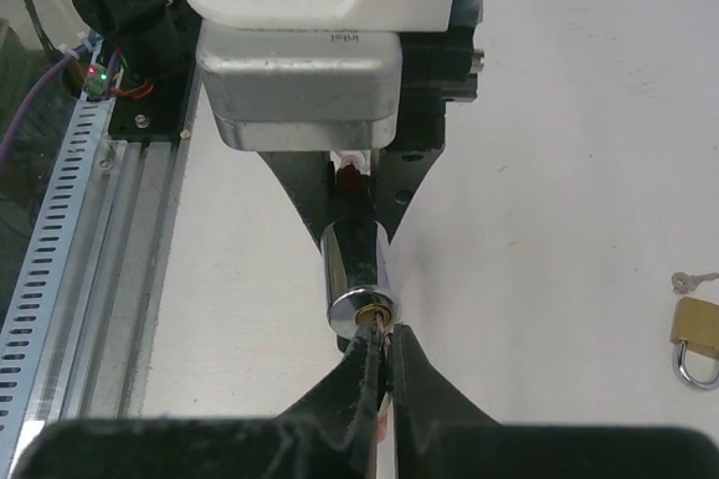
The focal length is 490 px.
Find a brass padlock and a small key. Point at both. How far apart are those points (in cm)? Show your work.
Brass padlock: pixel (707, 330), depth ~ 38.2 cm
Small key: pixel (684, 284), depth ~ 41.5 cm
Gap across the image ~ 3.6 cm
Depth gap = 41.5 - 38.2 = 3.3 cm
Total distance = sqrt(gap across the image**2 + depth gap**2) = sqrt(3.6**2 + 3.3**2) = 4.9 cm
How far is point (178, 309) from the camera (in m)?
0.402
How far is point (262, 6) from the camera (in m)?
0.095
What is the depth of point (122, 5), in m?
0.408
